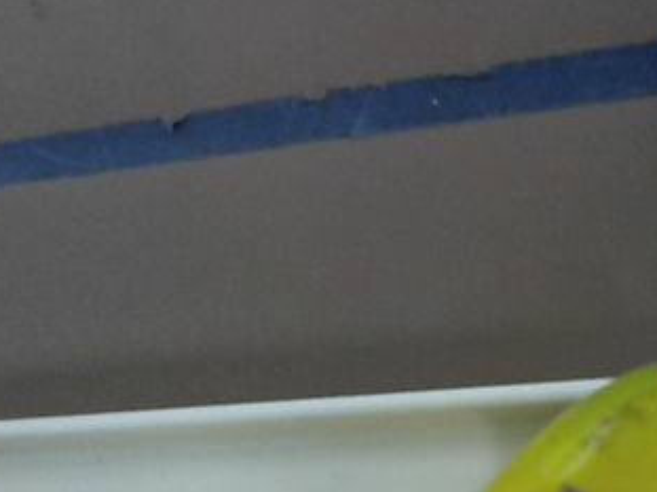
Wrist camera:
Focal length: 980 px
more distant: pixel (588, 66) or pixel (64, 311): pixel (64, 311)
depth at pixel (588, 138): 7.1 inches
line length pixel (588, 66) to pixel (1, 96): 5.0 inches
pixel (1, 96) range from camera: 8.7 inches
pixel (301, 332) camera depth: 7.8 inches
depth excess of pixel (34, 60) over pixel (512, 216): 1.3 inches
